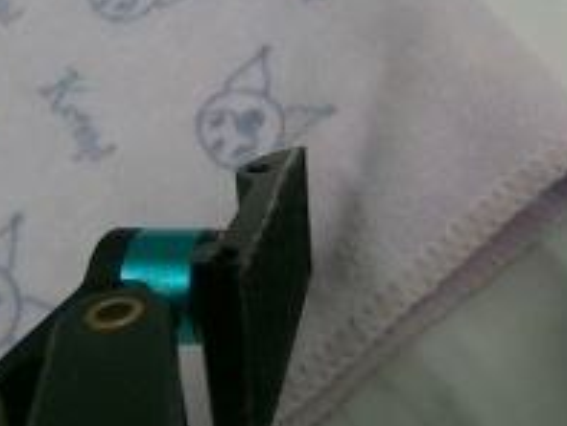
1. What's the distance to the spot at pixel <297, 93> from the camera position? Tell me briefly.
Close to 11.4 cm.
2. Using depth, how far is the spot at pixel <211, 122> from the spot at pixel <59, 99>? Tell me briefly.
3.7 cm or so.
3. Measured from the camera, is the spot at pixel <404, 125> farther than the spot at pixel <59, 99>? (yes/no)
No
